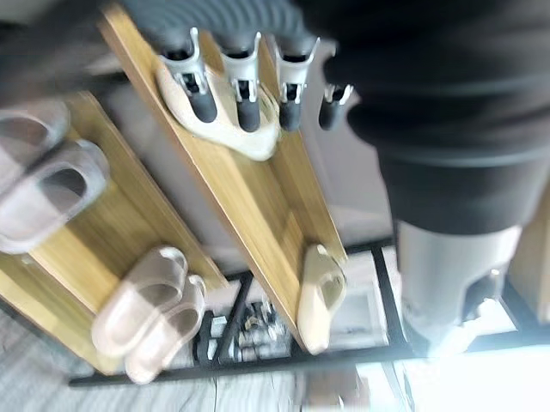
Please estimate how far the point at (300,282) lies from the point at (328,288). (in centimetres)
6.8 cm.
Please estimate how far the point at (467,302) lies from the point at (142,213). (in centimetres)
70.4 cm.
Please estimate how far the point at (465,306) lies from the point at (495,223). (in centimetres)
4.2 cm.
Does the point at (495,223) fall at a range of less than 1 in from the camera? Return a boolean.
False
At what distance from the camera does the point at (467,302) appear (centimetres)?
9.7 cm.
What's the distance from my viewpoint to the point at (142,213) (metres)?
0.667 m.
